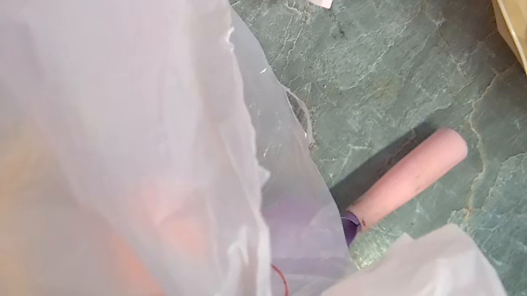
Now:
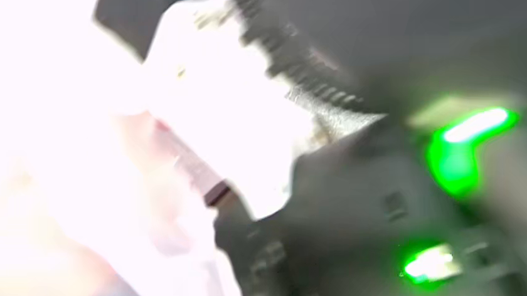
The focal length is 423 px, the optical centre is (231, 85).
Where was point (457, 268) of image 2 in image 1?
moved
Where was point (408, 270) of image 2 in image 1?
moved
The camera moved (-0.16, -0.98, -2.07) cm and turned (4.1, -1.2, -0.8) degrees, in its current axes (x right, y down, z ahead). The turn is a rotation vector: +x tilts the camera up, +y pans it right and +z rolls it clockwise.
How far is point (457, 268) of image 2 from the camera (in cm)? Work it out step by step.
In image 1: it moved, so can't triangulate
Depth by eye ~ 9.1 cm
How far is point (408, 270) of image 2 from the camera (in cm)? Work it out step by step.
In image 1: it moved, so can't triangulate
Depth by eye ~ 9.7 cm
